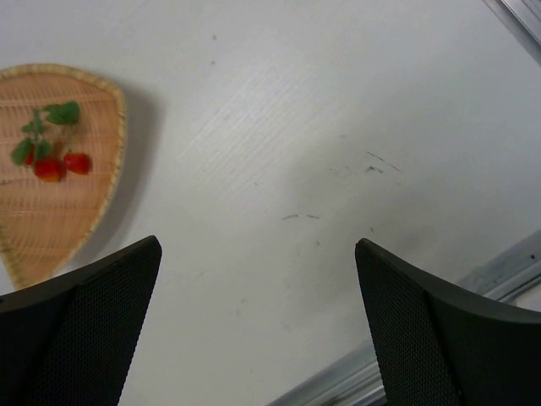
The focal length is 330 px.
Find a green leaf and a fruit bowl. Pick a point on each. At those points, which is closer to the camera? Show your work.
Green leaf: pixel (19, 154), depth ≈ 31.4 cm
Fruit bowl: pixel (47, 219), depth ≈ 35.1 cm
Comparison: 31.4 < 35.1
Closer to the camera: green leaf
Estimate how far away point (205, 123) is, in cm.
31.5
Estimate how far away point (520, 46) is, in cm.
25.1
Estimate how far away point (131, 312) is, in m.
0.120
